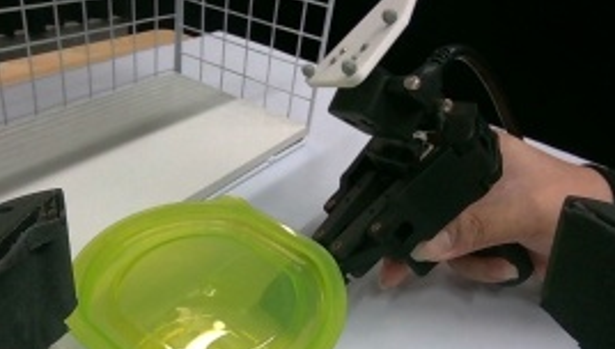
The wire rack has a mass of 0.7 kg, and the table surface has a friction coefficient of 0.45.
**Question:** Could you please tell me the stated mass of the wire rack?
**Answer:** 0.7 kg

**Question:** what is distance of the spot at (338,251) to the camera
Answer in a sentence.
**Answer:** I'd say 23.9 cm.

**Question:** Which one is closer to the lens, the spot at (19,304) or the spot at (386,290), in this image? Tell me briefly.
**Answer:** Looks like the spot at (19,304).

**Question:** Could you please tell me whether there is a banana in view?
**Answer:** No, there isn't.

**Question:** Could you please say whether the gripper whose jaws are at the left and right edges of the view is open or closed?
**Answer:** It is open.

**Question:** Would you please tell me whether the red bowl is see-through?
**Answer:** The bowl is yellow-green, not red; it is see-through.

**Question:** How far does the camera sit from the tub at (205,301)? Tell me briefly.
**Answer:** Close to 18.4 cm.

